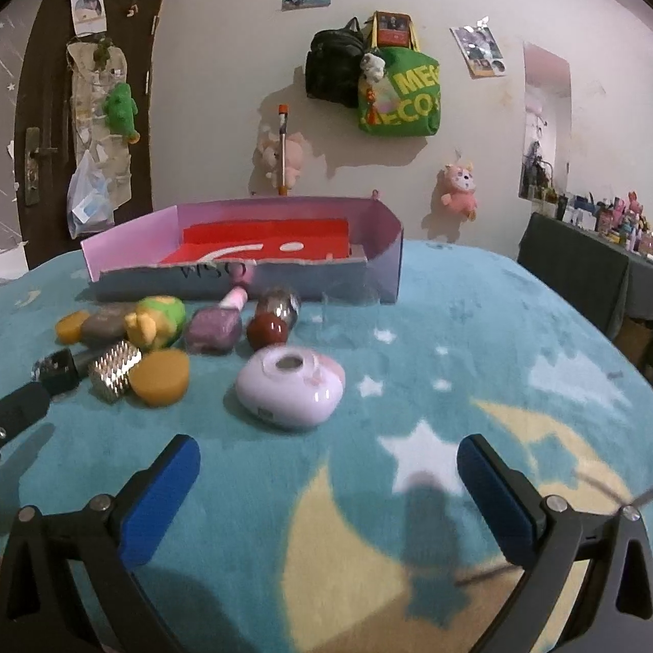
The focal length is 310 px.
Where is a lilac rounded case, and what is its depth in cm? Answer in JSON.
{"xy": [290, 388], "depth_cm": 13.6}
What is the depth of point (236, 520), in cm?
10.1
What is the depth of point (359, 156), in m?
1.12
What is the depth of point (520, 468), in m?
0.12
